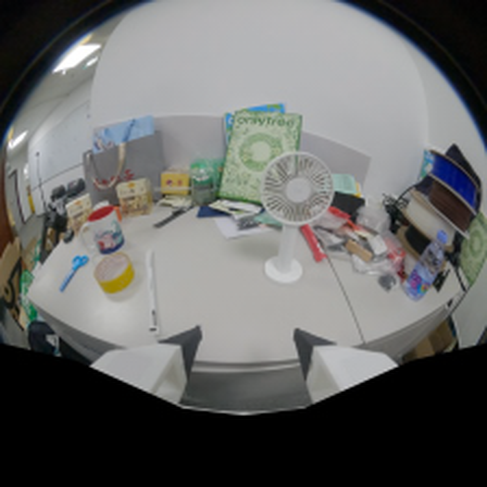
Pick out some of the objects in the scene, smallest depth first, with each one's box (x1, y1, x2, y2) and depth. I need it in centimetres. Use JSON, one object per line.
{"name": "white fan", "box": [261, 152, 335, 283], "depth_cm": 24.5}
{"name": "yellow tape roll", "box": [93, 252, 135, 294], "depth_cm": 32.3}
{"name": "red and white mug", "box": [80, 207, 124, 254], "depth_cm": 33.9}
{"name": "red marker", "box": [300, 224, 326, 261], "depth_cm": 41.6}
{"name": "gray paper bag", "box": [83, 133, 165, 204], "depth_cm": 48.2}
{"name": "green bag", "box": [217, 111, 302, 204], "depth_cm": 48.5}
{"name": "yellow box", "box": [115, 178, 152, 215], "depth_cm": 48.9}
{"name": "yellow box", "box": [161, 167, 189, 196], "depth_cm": 55.8}

